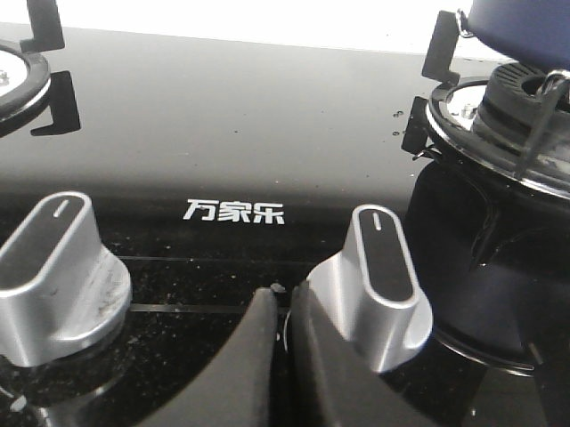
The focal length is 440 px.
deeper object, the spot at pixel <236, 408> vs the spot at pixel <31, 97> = spot at pixel <31, 97>
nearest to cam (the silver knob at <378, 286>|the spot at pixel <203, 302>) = silver knob at <378, 286>
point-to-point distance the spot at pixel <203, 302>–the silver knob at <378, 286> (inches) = 2.9
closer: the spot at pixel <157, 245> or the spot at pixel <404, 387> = spot at pixel <404, 387>
